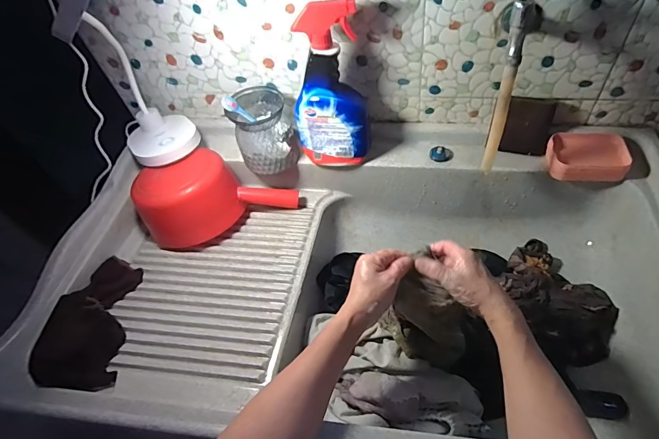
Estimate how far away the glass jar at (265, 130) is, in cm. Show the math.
Edges: (246, 87), (281, 172)
True size ≈ 17.1 cm
Size in the image = √((281 − 246)² + (172 − 87)²) = 92 px
Focal length ≈ 390 px
Distance = focal length × true size ÷ size in the image = 390 × 17.1 ÷ 92 = 72.5 cm
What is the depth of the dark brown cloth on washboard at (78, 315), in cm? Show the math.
Edges: (113, 255), (77, 389)
True size ≈ 21.5 cm
Size in the image = √((113 − 77)² + (389 − 255)²) = 139 px
Distance = focal length × true size ÷ size in the image = 390 × 21.5 ÷ 139 = 60.3 cm
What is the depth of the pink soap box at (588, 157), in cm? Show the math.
Edges: (545, 156), (632, 158)
True size ≈ 15.2 cm
Size in the image = √((632 − 545)² + (158 − 156)²) = 87 px
Distance = focal length × true size ÷ size in the image = 390 × 15.2 ÷ 87 = 68.1 cm
